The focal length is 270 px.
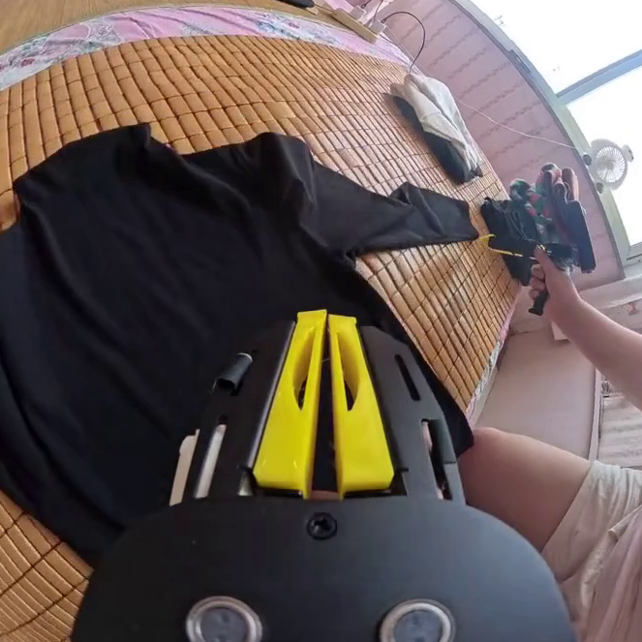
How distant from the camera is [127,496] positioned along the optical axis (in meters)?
0.17

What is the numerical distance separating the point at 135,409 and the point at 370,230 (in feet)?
1.17

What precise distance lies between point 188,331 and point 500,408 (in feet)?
6.29

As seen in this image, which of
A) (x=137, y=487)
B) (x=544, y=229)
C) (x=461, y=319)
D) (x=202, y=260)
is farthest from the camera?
(x=544, y=229)

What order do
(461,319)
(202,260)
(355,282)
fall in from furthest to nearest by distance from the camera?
(461,319), (355,282), (202,260)

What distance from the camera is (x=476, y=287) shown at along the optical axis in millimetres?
524

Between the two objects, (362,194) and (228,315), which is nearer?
(228,315)

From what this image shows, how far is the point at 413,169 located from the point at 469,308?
31.2 cm

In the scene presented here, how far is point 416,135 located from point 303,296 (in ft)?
1.90

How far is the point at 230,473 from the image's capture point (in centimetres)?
6.1

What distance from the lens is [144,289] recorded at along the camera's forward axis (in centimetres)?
22.0

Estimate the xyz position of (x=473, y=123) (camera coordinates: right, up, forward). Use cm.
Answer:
(87.6, 114.9, 118.8)

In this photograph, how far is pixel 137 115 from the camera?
238 millimetres

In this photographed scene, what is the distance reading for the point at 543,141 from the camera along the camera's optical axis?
99.3cm

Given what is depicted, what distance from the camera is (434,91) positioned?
537 millimetres

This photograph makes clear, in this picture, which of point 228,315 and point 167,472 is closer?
point 167,472

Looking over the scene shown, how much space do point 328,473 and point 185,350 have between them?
19.1 centimetres

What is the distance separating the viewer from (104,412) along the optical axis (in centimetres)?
17.9

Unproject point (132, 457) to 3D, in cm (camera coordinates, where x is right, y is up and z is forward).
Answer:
(-15.9, -11.4, 18.2)

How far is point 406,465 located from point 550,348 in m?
2.11

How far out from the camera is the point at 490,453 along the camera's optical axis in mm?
424

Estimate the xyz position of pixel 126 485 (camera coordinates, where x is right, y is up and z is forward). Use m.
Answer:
(-0.164, -0.138, 0.172)

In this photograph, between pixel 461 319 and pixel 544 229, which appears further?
pixel 544 229
